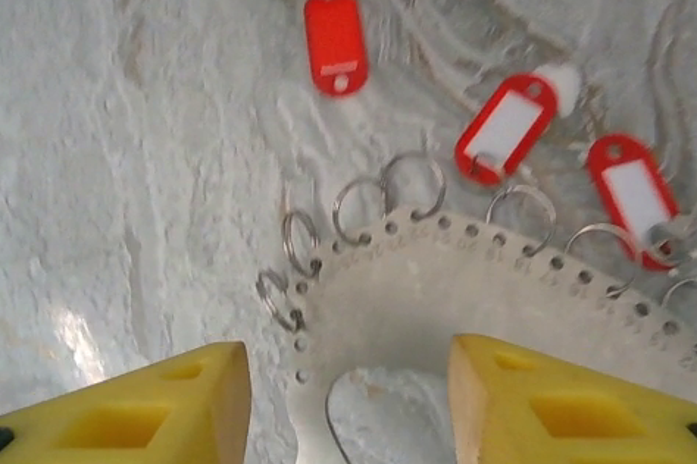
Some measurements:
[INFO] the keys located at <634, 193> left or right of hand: Right.
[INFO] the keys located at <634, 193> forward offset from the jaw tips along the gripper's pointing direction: 99 millimetres.
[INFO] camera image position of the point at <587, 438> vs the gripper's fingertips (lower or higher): Lower.
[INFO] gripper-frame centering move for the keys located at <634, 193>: 98 millimetres right; 24 millimetres down.
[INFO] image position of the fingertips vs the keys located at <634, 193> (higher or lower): Lower.
